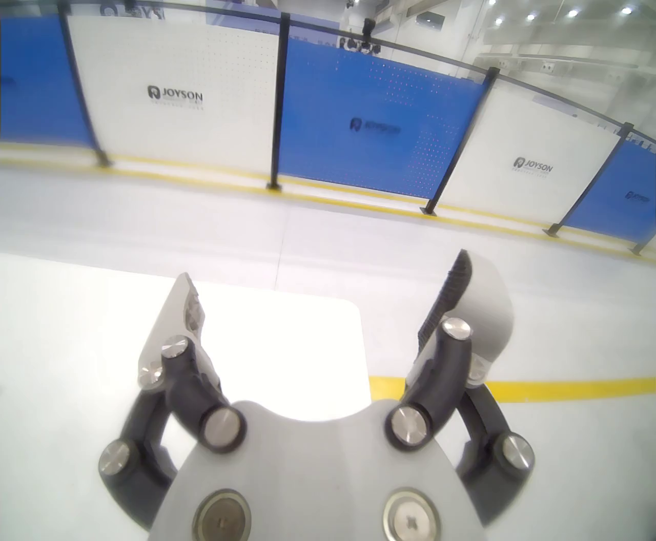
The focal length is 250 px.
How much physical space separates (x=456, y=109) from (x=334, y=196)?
3.634 ft

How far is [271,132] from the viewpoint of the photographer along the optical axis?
6.055 feet

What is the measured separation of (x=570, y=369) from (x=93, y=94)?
3478 mm

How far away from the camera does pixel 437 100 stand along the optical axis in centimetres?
170.7

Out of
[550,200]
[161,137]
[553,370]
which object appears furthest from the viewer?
[550,200]

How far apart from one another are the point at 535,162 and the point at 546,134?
22.6 cm

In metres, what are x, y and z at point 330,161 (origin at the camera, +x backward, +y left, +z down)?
(-1.984, -0.069, -0.796)

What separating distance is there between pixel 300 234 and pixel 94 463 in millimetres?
1450

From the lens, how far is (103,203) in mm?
1578

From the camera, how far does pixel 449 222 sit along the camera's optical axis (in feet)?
6.810

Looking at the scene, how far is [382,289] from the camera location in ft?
4.571

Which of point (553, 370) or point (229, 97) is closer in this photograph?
point (553, 370)

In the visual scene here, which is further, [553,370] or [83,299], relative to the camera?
[553,370]

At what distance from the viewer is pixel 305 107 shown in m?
1.737

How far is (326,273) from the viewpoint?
1.414 meters

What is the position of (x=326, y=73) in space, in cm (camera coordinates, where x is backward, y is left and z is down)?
(-161.0, -3.6, -125.2)

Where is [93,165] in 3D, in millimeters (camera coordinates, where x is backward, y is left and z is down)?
(-1882, 1831, -763)

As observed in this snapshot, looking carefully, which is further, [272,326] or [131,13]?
[131,13]

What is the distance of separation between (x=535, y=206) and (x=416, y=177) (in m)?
1.267

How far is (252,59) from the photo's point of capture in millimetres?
1551

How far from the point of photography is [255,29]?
1454mm

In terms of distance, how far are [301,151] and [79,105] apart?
1692 mm

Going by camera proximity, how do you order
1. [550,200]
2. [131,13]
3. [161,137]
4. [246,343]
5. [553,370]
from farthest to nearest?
[550,200] → [161,137] → [131,13] → [553,370] → [246,343]
